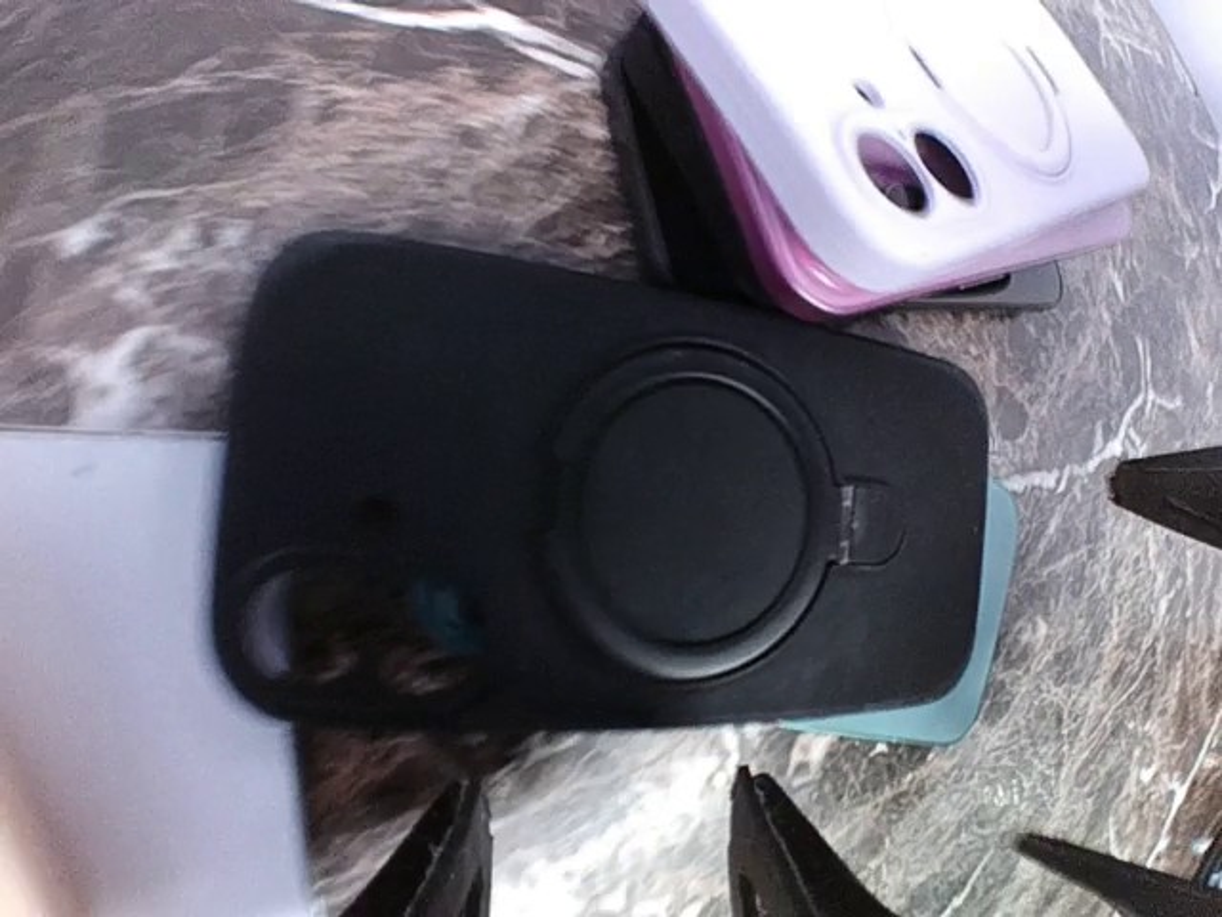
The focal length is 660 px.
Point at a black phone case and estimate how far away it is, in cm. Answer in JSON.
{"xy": [690, 511], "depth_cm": 10.7}
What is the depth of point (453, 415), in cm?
9.4
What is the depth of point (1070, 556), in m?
0.174
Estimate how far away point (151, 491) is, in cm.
9.0
